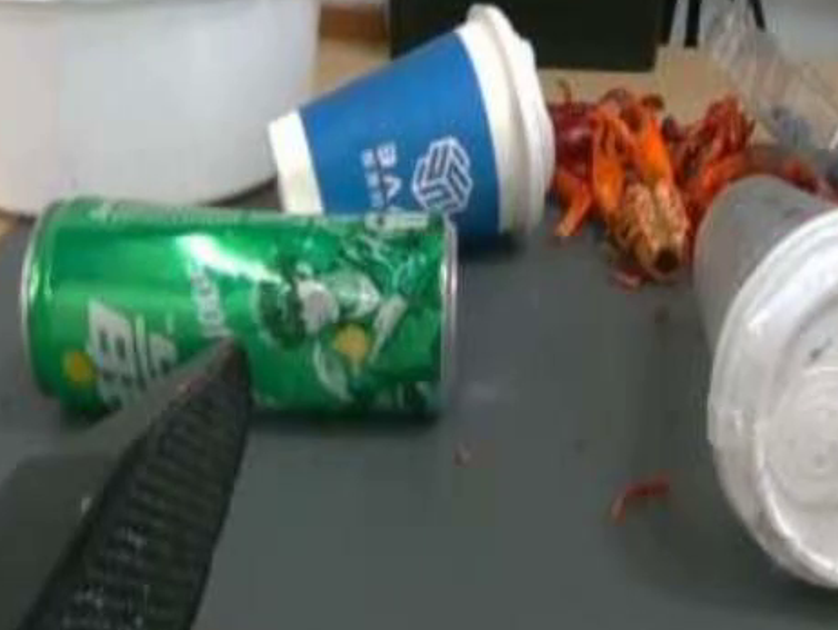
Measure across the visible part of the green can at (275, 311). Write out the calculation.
Real size ≈ 14.2 cm
Opposite edges: (20, 303), (453, 318)
Apparent size = √((453 - 20)² + (318 - 303)²) = 433 px
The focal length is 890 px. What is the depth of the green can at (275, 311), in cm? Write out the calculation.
Depth = focal length · real size / apparent size = 890 · 14.2 / 433 = 29.2 cm
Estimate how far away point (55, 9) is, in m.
0.378
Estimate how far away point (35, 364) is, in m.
0.293
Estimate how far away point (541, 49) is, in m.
0.728
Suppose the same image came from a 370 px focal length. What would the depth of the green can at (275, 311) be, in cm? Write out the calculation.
Depth = focal length · real size / apparent size = 370 · 14.2 / 433 = 12.1 cm
